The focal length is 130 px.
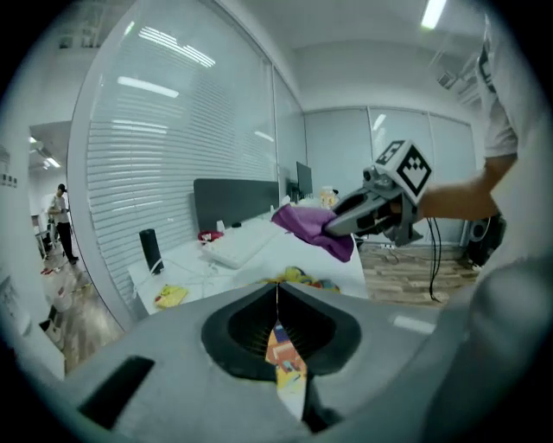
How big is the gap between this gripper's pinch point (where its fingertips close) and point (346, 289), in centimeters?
20.0

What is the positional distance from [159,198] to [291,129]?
1752mm

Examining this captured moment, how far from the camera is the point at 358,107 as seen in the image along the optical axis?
167.8 cm

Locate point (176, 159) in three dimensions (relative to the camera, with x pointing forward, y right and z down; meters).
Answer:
(0.424, -0.407, -0.240)

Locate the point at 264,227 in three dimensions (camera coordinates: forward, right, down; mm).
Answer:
(596, -57, 38)

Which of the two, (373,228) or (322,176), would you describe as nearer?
(373,228)

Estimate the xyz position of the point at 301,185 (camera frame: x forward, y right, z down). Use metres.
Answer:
(1.469, 0.278, -0.385)

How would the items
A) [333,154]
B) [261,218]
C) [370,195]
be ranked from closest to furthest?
[370,195] < [261,218] < [333,154]

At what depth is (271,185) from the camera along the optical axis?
1.060m

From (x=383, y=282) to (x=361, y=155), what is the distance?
78.41 inches

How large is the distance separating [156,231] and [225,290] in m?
0.374

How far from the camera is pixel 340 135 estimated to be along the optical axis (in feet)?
6.460

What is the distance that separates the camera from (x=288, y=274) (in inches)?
11.52

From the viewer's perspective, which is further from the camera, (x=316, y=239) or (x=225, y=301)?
(x=316, y=239)

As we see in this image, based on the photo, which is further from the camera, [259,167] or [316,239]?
[259,167]

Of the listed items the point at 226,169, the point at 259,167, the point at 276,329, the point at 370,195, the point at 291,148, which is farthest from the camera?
the point at 291,148

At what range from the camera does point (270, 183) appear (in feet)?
3.415

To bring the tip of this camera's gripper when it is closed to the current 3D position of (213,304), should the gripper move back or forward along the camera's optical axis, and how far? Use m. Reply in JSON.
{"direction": "back", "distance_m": 0.047}

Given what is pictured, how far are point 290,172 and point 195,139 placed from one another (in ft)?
4.098

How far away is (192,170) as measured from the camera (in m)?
0.499

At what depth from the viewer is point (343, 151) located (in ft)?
6.624

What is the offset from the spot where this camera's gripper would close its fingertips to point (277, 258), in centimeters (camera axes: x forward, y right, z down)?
(26.1, -0.6, 6.2)

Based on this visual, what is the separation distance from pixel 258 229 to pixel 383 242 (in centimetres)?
227.9

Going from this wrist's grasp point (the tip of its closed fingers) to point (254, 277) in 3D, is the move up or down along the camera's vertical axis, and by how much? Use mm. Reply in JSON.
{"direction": "down", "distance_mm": 84}

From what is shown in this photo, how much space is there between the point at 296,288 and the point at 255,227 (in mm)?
493

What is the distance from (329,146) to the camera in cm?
209.7

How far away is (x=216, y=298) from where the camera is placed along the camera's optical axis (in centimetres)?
7.0
